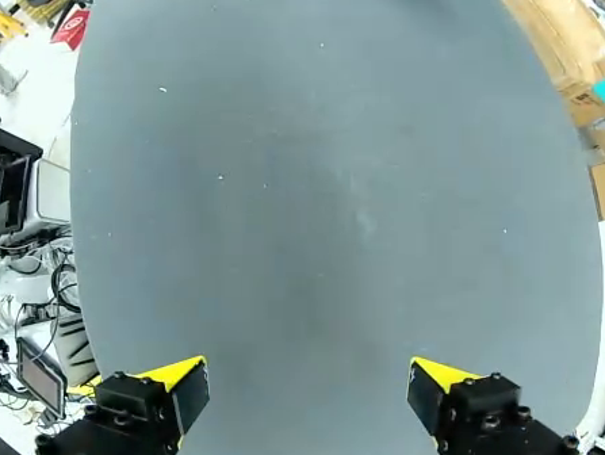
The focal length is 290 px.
The depth of the spot at (394,275) is 23.1 cm.
The real-world distance between the spot at (385,125) and the spot at (228,198) is approximately 15.6 cm.
Ranking the spot at (199,404) and the spot at (385,125) by depth, the farther comes out as the spot at (385,125).
